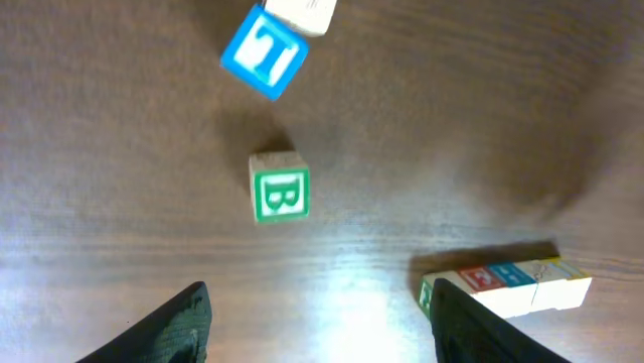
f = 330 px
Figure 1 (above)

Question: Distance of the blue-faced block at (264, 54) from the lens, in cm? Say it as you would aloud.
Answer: Fifteen centimetres.

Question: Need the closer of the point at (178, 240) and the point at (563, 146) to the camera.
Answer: The point at (178, 240).

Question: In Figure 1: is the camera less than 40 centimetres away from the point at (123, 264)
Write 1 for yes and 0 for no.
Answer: 1

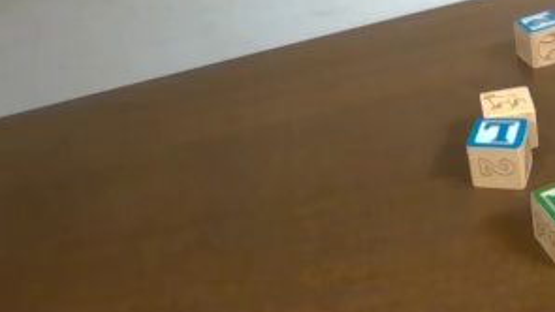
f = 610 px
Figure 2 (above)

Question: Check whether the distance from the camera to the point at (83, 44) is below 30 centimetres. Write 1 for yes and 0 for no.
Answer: 0

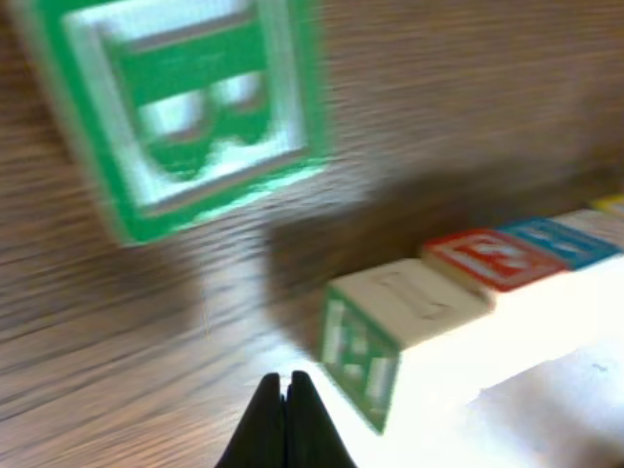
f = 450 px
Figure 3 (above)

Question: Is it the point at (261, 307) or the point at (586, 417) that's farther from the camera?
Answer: The point at (586, 417).

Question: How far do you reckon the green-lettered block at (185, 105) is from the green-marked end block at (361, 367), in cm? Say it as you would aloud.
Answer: Eight centimetres.

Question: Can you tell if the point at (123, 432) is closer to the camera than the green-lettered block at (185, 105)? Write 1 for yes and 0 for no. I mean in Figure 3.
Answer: 0

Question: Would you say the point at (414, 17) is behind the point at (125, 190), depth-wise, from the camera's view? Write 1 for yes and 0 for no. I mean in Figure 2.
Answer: 1

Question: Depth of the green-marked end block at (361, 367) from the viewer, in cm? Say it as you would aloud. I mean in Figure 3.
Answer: Eleven centimetres.

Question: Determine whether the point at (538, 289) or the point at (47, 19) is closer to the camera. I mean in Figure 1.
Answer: The point at (47, 19).

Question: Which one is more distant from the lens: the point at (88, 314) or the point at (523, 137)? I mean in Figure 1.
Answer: The point at (523, 137).

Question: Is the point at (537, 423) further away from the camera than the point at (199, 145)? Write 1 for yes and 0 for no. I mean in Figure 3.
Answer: 1

